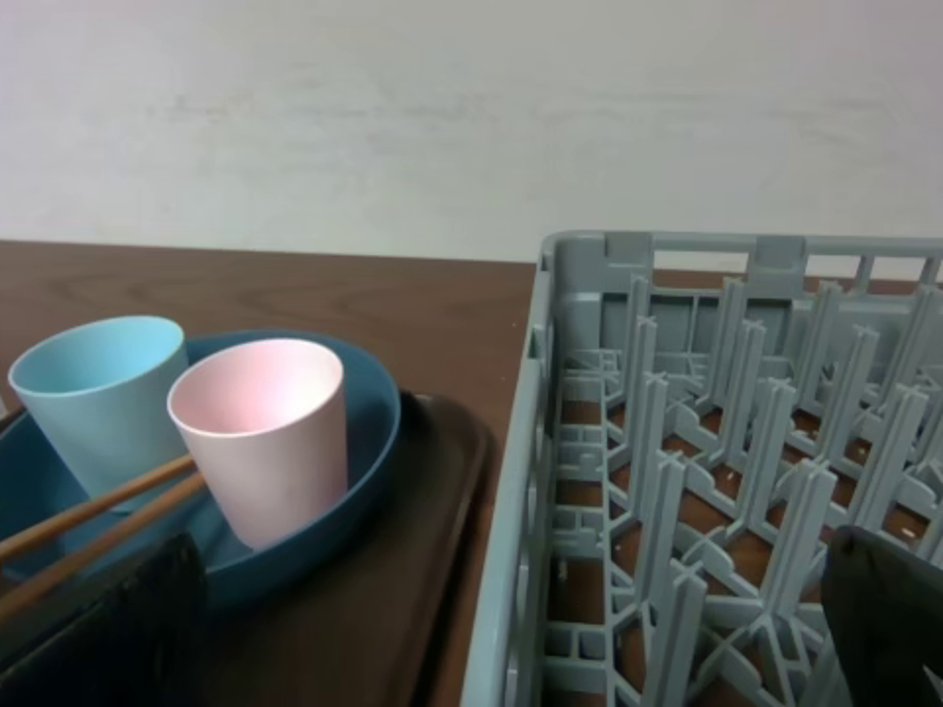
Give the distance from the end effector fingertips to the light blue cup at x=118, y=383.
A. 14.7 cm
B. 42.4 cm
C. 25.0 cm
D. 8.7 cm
C
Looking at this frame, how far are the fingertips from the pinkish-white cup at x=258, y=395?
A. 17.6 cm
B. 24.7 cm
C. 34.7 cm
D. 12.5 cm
B
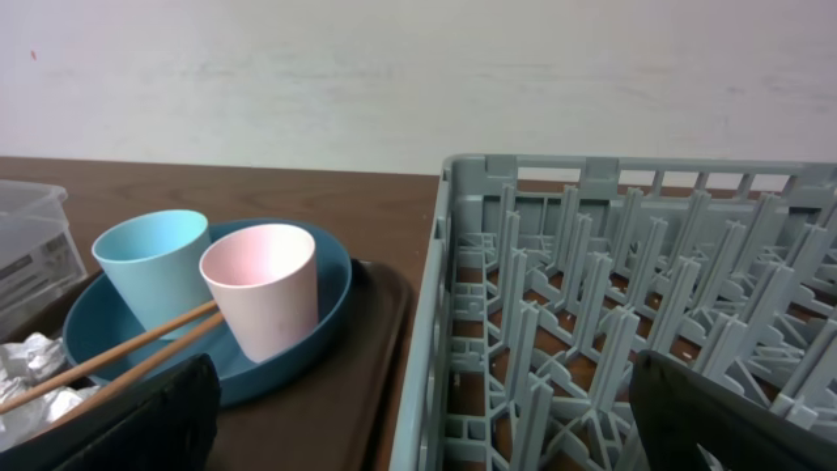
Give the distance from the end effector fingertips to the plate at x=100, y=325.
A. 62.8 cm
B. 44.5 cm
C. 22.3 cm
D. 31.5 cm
D
